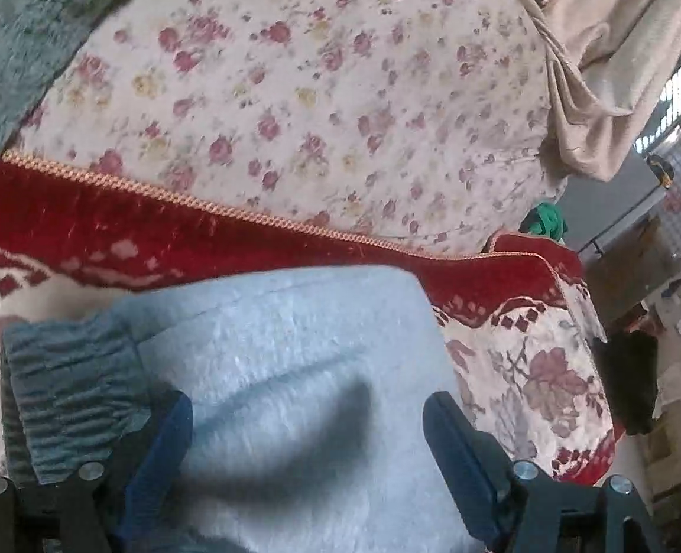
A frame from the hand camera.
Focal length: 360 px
1. Pixel (328, 137) is how far from the camera?
0.42 m
2. Looking at this photo, what's the depth of the bed at (311, 78)?
0.37 m
3. How far back from the lens is pixel (223, 256)?
0.38 m
4. How much extra distance from the camera does pixel (551, 434) have compared with pixel (143, 62)?
0.28 m
5. Work out how far pixel (484, 88) is from the bed at (311, 78).
0.34 m
6. Find out if pixel (484, 88) is farther than 0.98 m from the camera
(yes/no)
no
